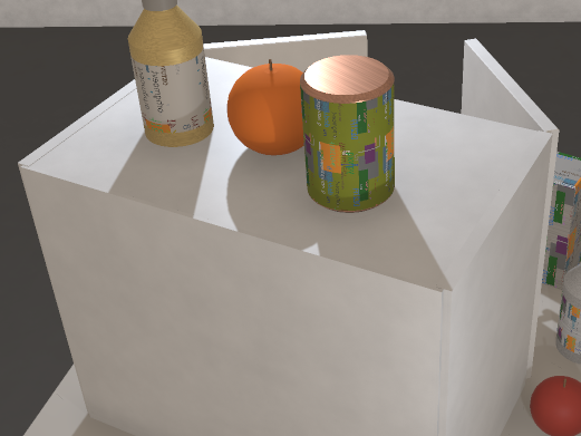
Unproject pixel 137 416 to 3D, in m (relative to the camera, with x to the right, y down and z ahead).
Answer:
(-0.159, 0.207, 1.027)

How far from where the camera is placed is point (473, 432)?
2.927ft

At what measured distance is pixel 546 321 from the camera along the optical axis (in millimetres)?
1146

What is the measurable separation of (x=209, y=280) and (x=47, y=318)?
4.996 ft

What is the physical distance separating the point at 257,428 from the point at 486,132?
0.354 meters

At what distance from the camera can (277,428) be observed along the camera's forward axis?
91.2cm

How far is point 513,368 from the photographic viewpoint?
986 mm

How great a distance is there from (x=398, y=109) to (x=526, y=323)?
0.864 ft

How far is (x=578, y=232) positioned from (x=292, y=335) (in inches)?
19.74

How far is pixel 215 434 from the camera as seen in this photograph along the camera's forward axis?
0.971 metres

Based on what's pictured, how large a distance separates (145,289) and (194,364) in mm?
88

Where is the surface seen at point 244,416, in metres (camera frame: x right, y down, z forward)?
(-0.043, 0.189, 0.928)

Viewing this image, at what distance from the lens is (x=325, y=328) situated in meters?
0.798

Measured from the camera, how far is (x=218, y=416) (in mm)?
951

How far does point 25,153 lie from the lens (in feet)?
9.396

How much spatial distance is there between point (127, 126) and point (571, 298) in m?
0.506

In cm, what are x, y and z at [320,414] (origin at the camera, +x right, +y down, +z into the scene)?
(2.7, 17.5, 86.6)

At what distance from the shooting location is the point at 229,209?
0.812 meters
